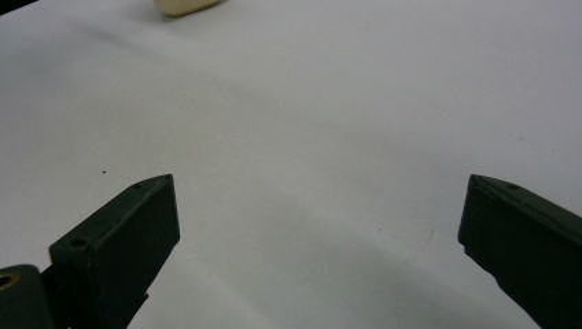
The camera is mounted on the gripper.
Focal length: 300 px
### Please report the distance between the lens and the point at (489, 18).
Approximately 9.4 inches.

### How far does the camera sit from the point at (552, 289)?
Approximately 2.6 inches.

### Let me know the depth of the point at (260, 283).
Approximately 5.2 inches.

### the point at (205, 302) further from lens than the point at (56, 65)
No.

### I'm trying to tell which is farther from the camera, the point at (321, 188) or the point at (525, 288).
The point at (321, 188).

### Estimate how far the point at (525, 288) lies from the point at (321, 188) in the physical scene.
Approximately 3.9 inches.

### How much distance lies between the point at (56, 65) and the point at (260, 283), point to point?
Approximately 12.6 inches.

